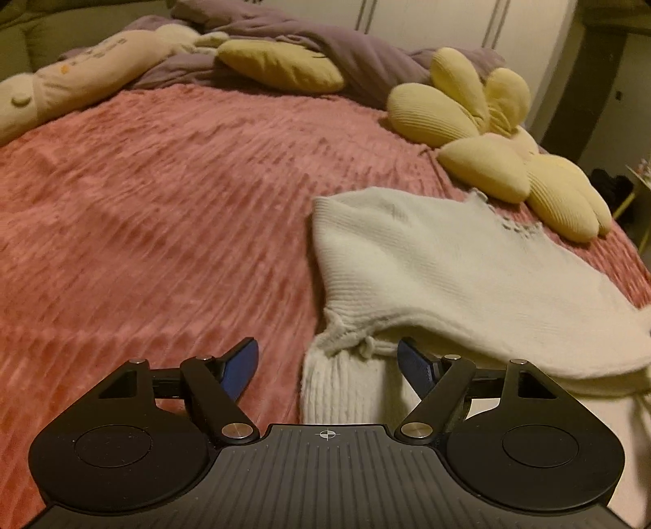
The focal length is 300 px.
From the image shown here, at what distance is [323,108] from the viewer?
0.508m

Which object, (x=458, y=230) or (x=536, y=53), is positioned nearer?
(x=458, y=230)

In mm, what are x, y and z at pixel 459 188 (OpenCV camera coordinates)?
(181, -110, 375)

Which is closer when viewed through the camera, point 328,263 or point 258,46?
point 328,263

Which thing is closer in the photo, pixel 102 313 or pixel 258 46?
pixel 102 313

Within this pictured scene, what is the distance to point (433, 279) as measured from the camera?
0.217 meters

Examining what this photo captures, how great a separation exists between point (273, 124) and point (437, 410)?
429mm

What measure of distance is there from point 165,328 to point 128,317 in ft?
0.087

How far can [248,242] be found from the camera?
0.230 meters

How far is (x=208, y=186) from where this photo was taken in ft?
0.873

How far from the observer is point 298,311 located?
7.76 inches

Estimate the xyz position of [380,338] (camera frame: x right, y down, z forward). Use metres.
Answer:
(0.030, 0.039, 0.166)

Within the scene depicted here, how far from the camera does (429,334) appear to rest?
16.5 cm

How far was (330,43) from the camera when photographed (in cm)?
54.4

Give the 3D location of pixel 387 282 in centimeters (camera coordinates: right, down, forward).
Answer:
(4.0, 0.9, 19.8)

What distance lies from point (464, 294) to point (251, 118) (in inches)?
15.13

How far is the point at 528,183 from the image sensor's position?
37.0 centimetres

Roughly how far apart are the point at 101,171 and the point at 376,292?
310mm

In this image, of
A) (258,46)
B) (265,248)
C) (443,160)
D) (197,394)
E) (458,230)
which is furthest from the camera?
(258,46)

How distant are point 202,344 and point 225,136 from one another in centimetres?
29.0

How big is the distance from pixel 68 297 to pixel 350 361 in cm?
18.8

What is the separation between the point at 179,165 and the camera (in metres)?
0.285

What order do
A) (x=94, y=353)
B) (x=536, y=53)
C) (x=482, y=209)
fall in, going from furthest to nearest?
(x=536, y=53) > (x=482, y=209) > (x=94, y=353)
